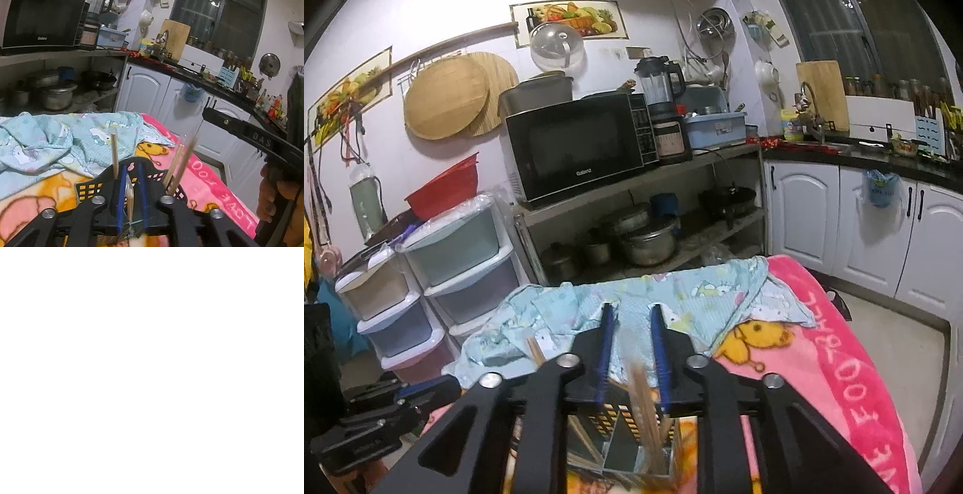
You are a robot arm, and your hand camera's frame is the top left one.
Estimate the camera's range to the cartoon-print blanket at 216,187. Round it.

I'd say 19 in.

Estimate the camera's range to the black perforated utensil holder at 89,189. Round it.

I'd say 9 in.

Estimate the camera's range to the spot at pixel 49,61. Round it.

I'd say 37 in.

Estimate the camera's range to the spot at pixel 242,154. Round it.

I'd say 49 in.

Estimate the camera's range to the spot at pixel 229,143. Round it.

I'd say 58 in.

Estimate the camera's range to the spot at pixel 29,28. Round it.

I'd say 15 in.

